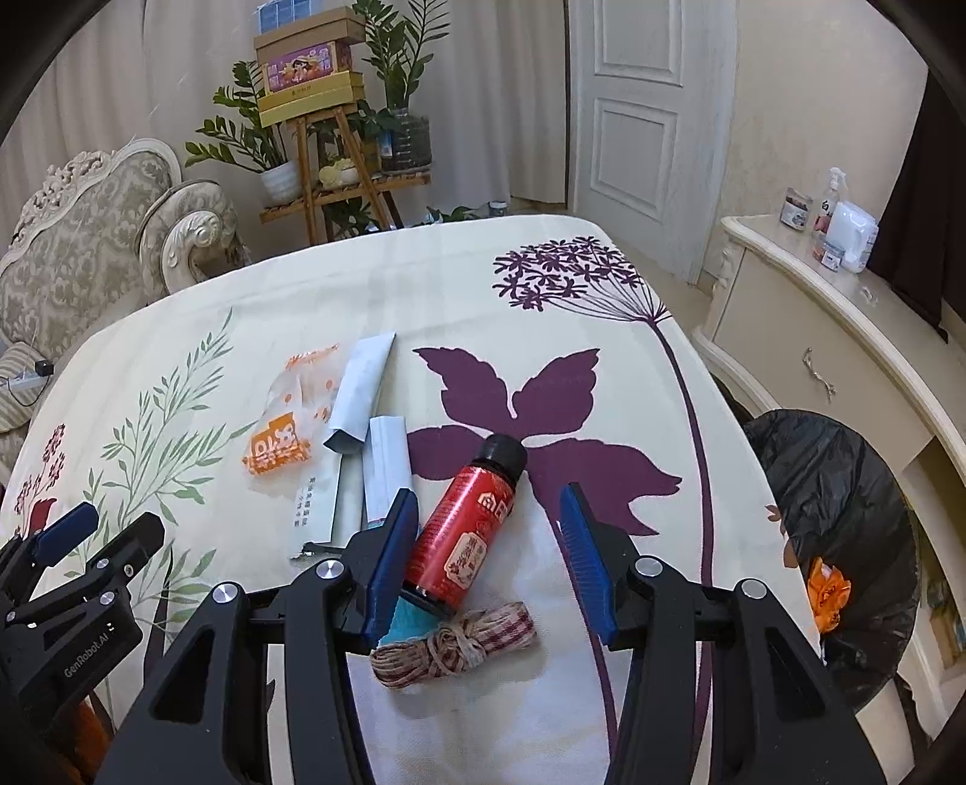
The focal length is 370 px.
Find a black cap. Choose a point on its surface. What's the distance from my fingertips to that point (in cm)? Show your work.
Where the fingertips would meet: at (490, 508), depth ≈ 12.9 cm
Black cap: at (501, 451), depth ≈ 13.7 cm
Ahead = object depth - fingertip depth = 13.7 - 12.9 = 0.8 cm
Right of the fingertips ≈ 0.4 cm
Down from the fingertips ≈ -2.0 cm
Distance = √(ahead² + right² + down²) = √(0.8² + 0.4² + (-2.0)²) = 2.2 cm
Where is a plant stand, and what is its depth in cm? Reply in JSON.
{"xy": [370, 189], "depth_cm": 94.8}
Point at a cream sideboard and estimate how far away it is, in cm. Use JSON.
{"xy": [793, 333], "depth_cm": 58.9}
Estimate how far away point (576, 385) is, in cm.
17.7
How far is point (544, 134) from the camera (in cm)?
151.8
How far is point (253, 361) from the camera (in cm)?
21.3
